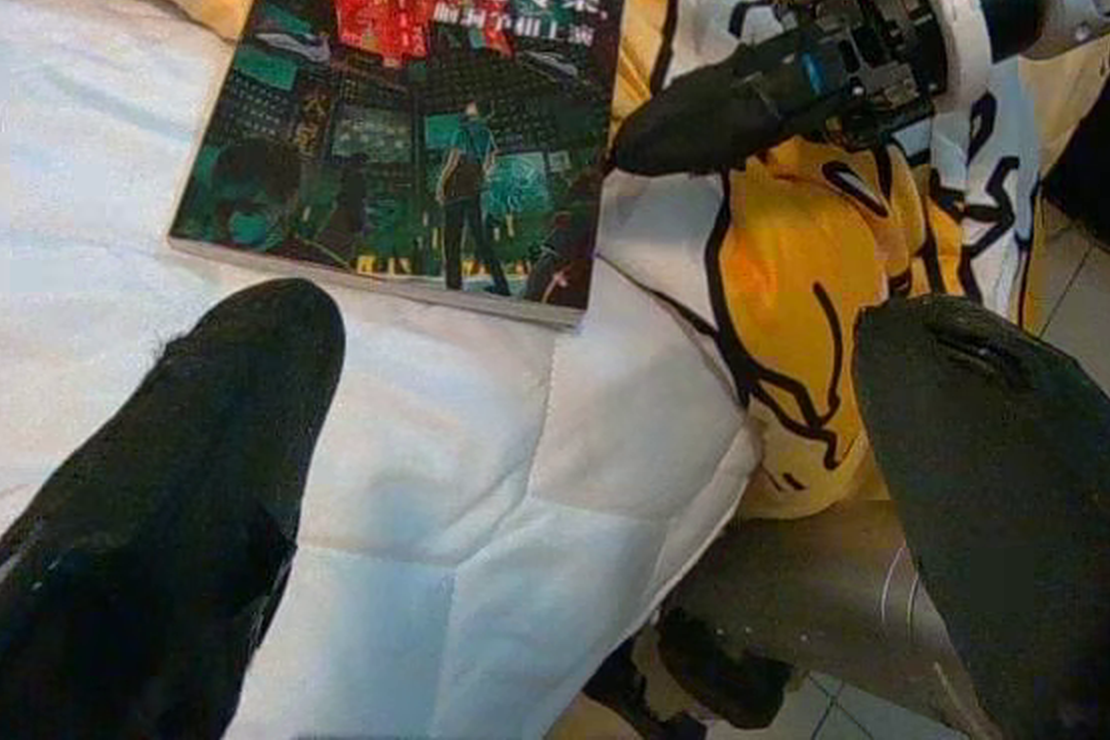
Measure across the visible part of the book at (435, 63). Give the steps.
True size: about 13.8 cm
Endpoints: (246, 20), (611, 104)
Apparent size = sqrt((611 - 246)^2 + (104 - 20)^2) = 375 px
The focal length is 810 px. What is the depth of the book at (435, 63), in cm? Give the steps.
Depth = focal length * true size / apparent size = 810 * 13.8 / 375 = 29.8 cm
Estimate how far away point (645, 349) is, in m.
0.30
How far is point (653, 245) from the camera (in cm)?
29.1
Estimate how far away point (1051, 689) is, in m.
0.07
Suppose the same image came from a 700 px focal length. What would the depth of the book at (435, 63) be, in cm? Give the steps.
Depth = focal length * true size / apparent size = 700 * 13.8 / 375 = 25.8 cm
